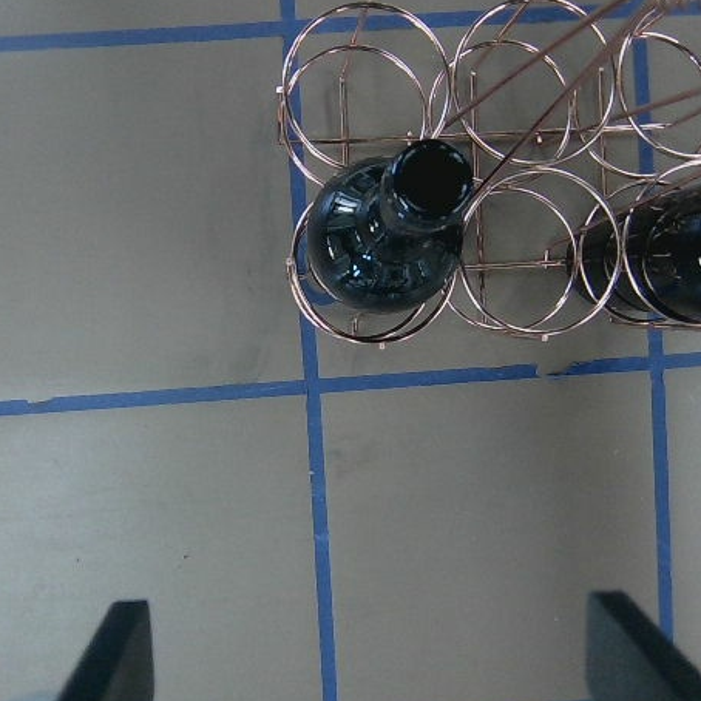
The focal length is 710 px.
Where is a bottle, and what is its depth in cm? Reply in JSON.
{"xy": [388, 218], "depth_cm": 25.1}
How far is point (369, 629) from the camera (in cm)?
48.8
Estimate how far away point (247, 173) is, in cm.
47.3
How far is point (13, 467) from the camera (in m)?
0.475
